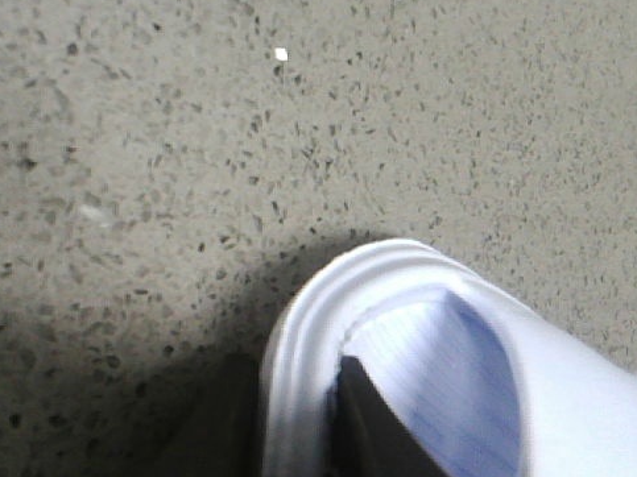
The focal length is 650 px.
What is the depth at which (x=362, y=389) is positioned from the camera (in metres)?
0.100

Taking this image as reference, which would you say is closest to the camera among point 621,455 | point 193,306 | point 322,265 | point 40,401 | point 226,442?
point 226,442

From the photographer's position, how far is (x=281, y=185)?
5.51 inches

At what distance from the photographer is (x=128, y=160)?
0.379 ft

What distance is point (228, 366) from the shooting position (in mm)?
106

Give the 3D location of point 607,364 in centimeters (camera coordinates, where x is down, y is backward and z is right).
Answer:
(3.7, -19.9, 8.5)

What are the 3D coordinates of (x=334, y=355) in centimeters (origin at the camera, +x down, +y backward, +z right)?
(2.0, -11.3, 0.3)

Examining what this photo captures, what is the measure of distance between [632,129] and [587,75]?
40 millimetres

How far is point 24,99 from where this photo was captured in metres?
0.103

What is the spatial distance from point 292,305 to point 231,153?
3.4 cm

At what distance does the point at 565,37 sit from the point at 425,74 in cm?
8.4

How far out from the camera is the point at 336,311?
0.407 feet

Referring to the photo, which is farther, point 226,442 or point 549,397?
point 549,397

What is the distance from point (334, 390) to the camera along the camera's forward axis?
10.2 cm

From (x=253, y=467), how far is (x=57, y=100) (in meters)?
0.067

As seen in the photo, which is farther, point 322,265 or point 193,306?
point 322,265

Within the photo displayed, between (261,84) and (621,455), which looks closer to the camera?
(261,84)

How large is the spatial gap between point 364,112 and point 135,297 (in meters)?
0.074

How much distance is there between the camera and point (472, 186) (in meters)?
0.189

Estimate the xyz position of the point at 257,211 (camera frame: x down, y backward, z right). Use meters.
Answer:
(-0.006, -0.135, -0.013)

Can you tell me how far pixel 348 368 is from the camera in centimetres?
10.8

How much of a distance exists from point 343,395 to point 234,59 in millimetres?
72

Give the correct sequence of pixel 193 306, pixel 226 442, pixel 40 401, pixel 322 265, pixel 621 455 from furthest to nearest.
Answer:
pixel 621 455 → pixel 322 265 → pixel 193 306 → pixel 40 401 → pixel 226 442
